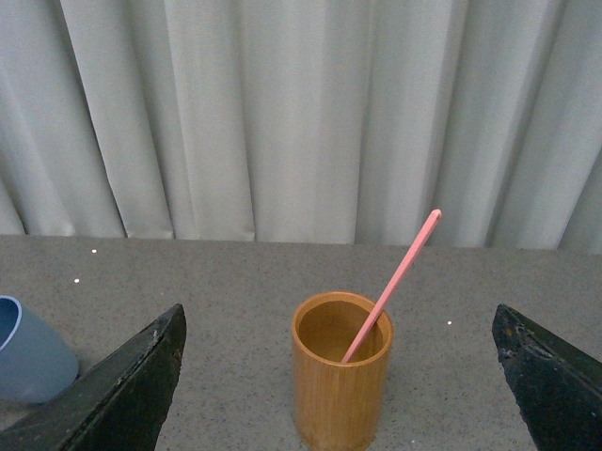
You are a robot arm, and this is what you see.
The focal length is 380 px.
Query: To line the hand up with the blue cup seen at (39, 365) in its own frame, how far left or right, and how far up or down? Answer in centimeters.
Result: left 26.6, then down 22.8
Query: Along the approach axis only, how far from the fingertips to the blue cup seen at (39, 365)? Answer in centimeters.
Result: 17.1
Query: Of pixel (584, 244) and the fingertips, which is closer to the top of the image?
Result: pixel (584, 244)
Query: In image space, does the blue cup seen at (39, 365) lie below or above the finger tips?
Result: below
